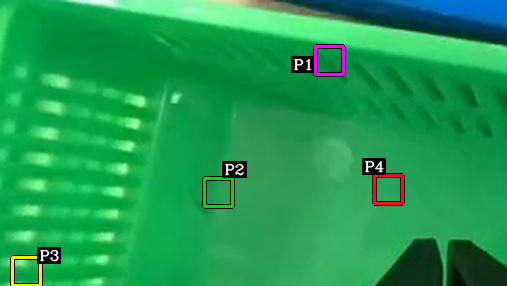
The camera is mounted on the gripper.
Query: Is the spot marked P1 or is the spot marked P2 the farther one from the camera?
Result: The spot marked P2
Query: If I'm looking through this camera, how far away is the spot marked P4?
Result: 19.4 centimeters
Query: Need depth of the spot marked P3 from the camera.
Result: 20.1 centimeters
